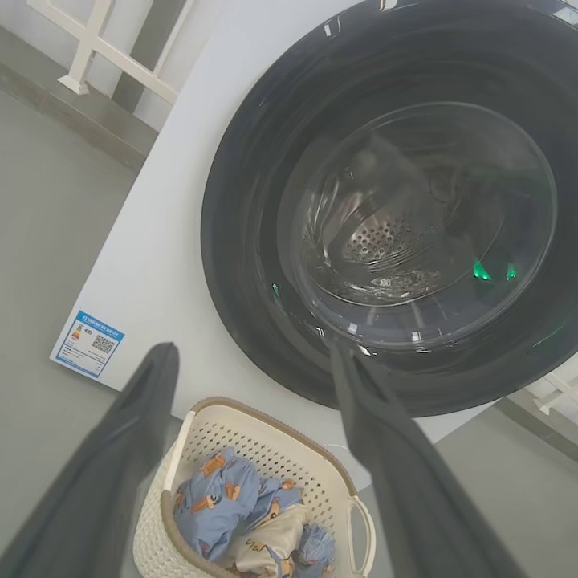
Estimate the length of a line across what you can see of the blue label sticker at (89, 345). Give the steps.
Physical size ≈ 6.7 cm
Edge pixels: (67, 334), (110, 356)
Size in the image = √((110 - 67)² + (356 - 334)²) = 48 px
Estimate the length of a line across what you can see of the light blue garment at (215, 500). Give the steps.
Physical size ≈ 9.3 cm
Edge pixels: (188, 480), (241, 520)
Size in the image = √((241 - 188)² + (520 - 480)²) = 66 px
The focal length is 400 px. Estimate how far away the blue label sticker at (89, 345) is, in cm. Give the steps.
Distance from the camera = focal length × physical size / size in the image = 400 × 6.7 / 48 = 55.8 cm
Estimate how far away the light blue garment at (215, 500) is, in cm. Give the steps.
Distance from the camera = focal length × physical size / size in the image = 400 × 9.3 / 66 = 56.4 cm
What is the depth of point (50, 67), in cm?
119.4
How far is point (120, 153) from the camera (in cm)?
118.3
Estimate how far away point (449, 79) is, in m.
0.358
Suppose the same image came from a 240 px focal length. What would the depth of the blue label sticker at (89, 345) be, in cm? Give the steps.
Distance from the camera = focal length × physical size / size in the image = 240 × 6.7 / 48 = 33.5 cm
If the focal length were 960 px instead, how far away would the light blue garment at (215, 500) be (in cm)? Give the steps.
Distance from the camera = focal length × physical size / size in the image = 960 × 9.3 / 66 = 135.3 cm
